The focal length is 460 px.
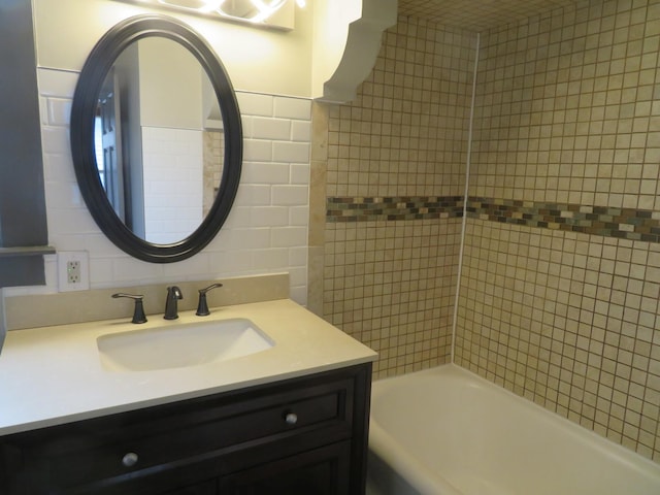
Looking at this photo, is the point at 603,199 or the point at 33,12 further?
the point at 603,199

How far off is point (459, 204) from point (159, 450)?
5.62 feet

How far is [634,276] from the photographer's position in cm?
163

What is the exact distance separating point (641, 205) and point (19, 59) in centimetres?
202

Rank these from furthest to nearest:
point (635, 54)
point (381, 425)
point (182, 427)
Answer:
point (381, 425), point (635, 54), point (182, 427)

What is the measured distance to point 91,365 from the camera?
121cm

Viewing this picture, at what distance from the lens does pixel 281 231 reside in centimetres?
182

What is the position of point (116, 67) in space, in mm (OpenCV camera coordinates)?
(-663, -557, 1434)

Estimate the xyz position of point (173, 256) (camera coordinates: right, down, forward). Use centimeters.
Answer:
(-54, 3, 159)

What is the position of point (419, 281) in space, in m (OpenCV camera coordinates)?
(0.43, 0.16, 2.22)

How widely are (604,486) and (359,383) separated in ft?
3.55

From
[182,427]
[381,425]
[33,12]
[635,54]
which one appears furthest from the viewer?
[381,425]

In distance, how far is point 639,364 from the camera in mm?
1641

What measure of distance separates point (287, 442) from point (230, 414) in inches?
7.9

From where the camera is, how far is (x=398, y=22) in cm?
195

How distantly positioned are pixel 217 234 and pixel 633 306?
1.51 m

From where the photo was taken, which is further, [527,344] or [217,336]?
[527,344]

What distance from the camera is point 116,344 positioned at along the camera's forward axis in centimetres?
143

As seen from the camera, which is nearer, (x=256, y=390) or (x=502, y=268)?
(x=256, y=390)

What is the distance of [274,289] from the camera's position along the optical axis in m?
1.83

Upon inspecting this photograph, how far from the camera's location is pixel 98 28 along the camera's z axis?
1406mm

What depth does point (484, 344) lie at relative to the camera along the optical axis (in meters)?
2.24

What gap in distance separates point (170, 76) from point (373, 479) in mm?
1586
